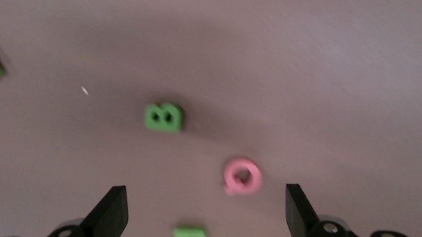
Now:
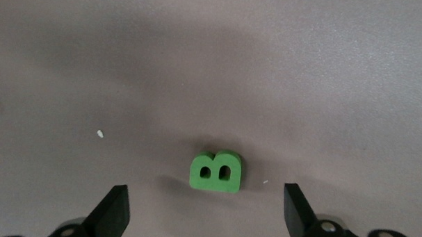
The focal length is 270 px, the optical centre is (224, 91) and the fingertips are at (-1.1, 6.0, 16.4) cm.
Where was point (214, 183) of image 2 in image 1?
[161, 125]
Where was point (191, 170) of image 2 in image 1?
[145, 114]
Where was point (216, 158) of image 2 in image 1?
[163, 108]
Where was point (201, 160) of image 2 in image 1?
[152, 108]
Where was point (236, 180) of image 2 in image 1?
[177, 124]
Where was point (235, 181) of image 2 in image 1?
[177, 125]
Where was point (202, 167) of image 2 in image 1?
[153, 113]
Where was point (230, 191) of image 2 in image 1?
[172, 131]
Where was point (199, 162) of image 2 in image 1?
[150, 110]
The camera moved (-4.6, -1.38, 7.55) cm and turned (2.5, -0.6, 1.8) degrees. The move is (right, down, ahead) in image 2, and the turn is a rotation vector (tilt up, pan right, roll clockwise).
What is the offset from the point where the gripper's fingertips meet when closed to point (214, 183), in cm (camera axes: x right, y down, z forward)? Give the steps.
In image 1: (161, 125)
Lens distortion: small
Corrected for the turn = (161, 125) rotated by (-2.5, 0.6, -1.8) degrees = (165, 139)
Parallax in x = 165 - 214 = -49 px
Pixels from centre = 165 - 224 = -59 px
Depth = (focal length * move right - pixels from centre * move ahead) / parallax = (270 * (-4.6) - (-59) * 7.55) / (-49) = (-1242 - (-445.45)) / (-49) = -796.55 / (-49) = 16.3 cm
Right of the camera = (x - centre x) * depth / focal length = (214 - 224) * 16.3 / 270 = -0.6 cm
Down from the camera = (y - centre y) * depth / focal length = (183 - 91) * 16.3 / 270 = 5.6 cm
Offset = (right, down, depth) - fingertips = (-0.6, 5.6, 16.3) - (-1.1, 6.0, 16.4) = (0.5, -0.4, -0.1) cm
If I closed now, would that point be between the fingertips? yes
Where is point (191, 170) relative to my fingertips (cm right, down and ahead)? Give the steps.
In image 1: (145, 114)
Lens distortion: small
Corrected for the turn = (145, 114) rotated by (-2.5, 0.6, -1.8) degrees = (149, 128)
Parallax in x = 149 - 191 = -42 px
Pixels from centre = 149 - 224 = -75 px
Depth = (focal length * move right - pixels from centre * move ahead) / parallax = (270 * (-4.6) - (-75) * 7.55) / (-42) = (-1242 - (-566.25)) / (-42) = -675.75 / (-42) = 16.1 cm
Right of the camera = (x - centre x) * depth / focal length = (191 - 224) * 16.1 / 270 = -2.0 cm
Down from the camera = (y - centre y) * depth / focal length = (170 - 91) * 16.1 / 270 = 4.7 cm
Offset = (right, down, depth) - fingertips = (-2.0, 4.7, 16.1) - (-1.1, 6.0, 16.4) = (-0.9, -1.3, -0.3) cm
If I closed now, would that point be between the fingertips? maybe
